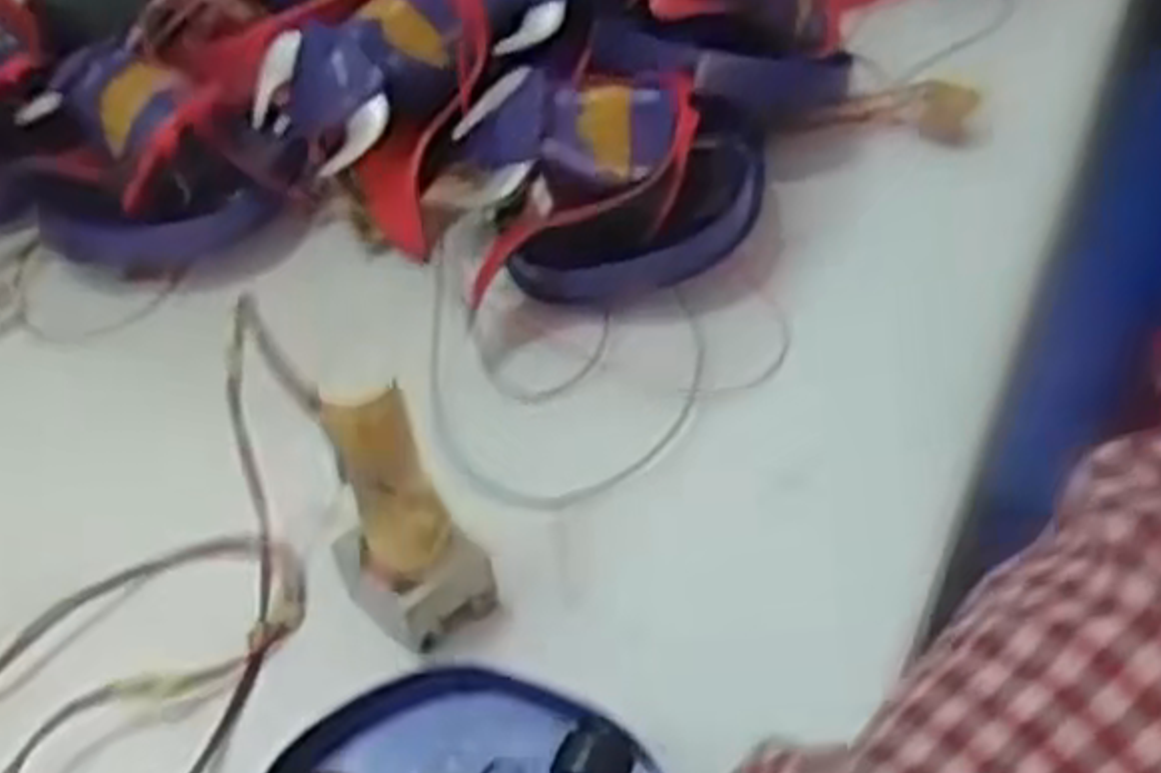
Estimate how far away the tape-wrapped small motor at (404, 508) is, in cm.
44.1
